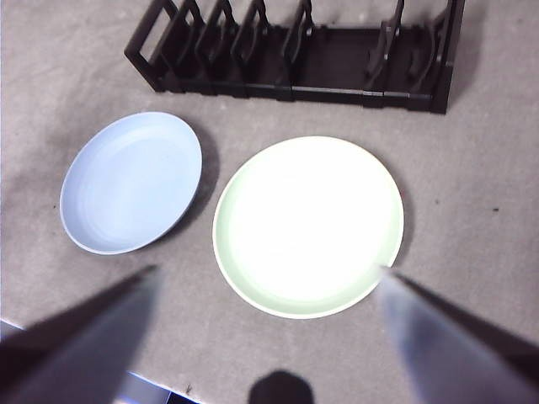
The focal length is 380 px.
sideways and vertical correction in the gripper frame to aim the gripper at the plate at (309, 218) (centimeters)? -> right 3.7 centimeters / down 9.7 centimeters
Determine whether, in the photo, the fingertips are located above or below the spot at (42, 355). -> above
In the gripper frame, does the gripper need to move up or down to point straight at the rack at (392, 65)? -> up
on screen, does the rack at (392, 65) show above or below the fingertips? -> above
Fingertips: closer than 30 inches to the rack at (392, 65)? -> yes
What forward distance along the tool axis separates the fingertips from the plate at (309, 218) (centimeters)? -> 26.7 centimeters
